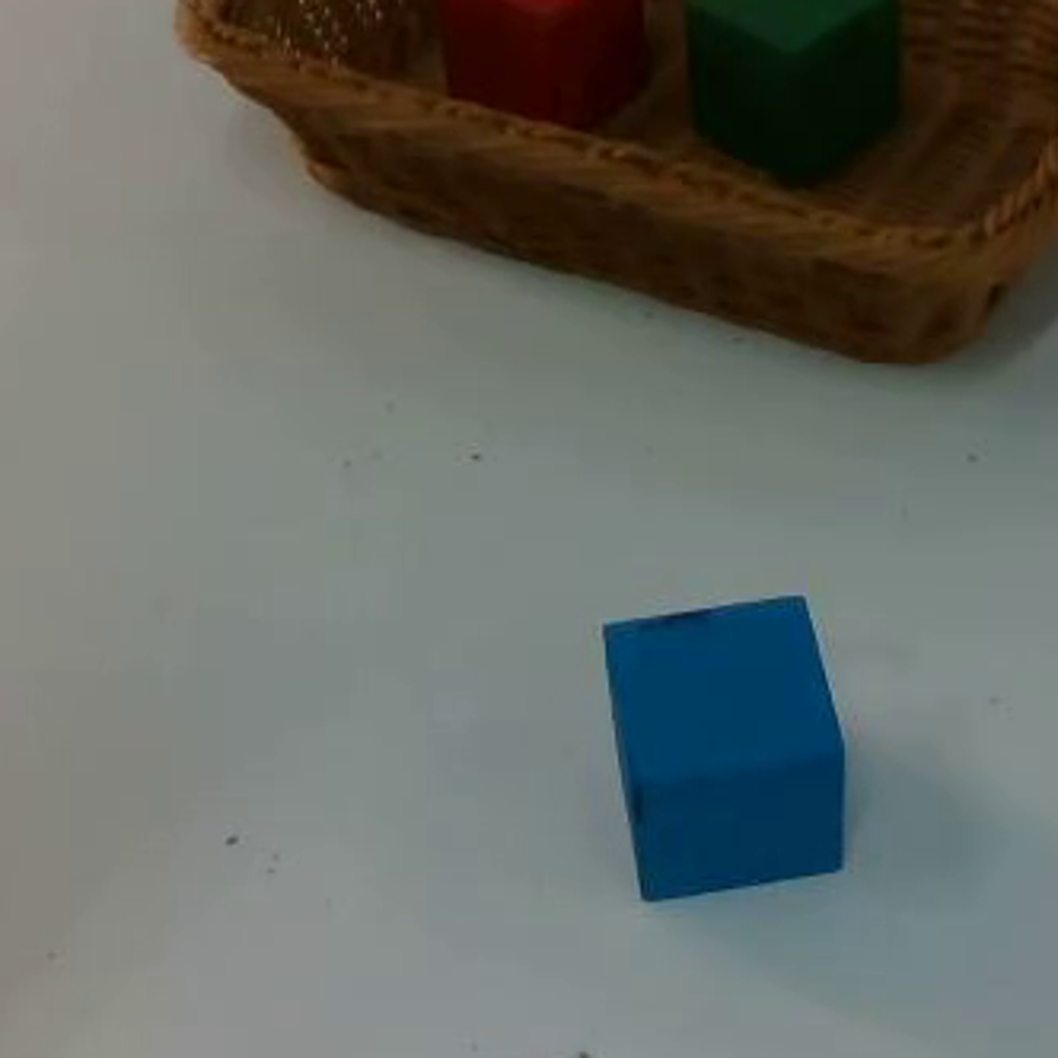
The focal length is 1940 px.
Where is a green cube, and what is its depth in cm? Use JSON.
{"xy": [798, 30], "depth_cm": 60.0}
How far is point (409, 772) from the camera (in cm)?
49.7
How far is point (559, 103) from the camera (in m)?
0.638
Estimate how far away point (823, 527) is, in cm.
54.7
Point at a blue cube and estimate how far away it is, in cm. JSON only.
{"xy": [721, 696], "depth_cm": 44.4}
